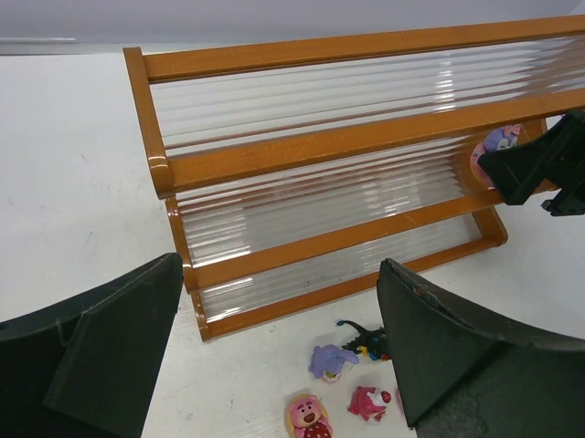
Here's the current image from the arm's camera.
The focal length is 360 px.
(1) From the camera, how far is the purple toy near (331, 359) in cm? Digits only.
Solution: 42.7
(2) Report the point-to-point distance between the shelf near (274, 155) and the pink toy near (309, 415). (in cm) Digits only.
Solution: 32.9
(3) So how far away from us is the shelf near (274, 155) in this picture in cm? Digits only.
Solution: 24.0
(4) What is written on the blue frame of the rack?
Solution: The frame of the rack is brown rather than blue, and no writing is visible on it.
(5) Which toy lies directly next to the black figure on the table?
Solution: A purple toy lies directly to the left of the black figure.
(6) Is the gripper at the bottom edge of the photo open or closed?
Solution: The gripper is open, with a wide gap between its two dark fingers.
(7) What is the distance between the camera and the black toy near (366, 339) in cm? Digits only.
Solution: 47.3
